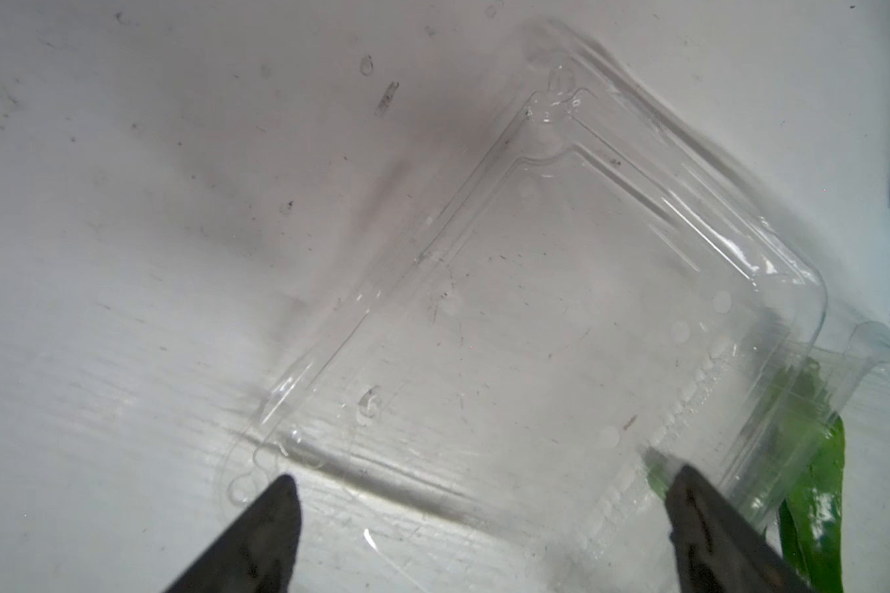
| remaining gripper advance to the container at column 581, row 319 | 8.0 centimeters |
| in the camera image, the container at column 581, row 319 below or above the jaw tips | above |
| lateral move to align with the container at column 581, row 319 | 4.1 centimeters right |
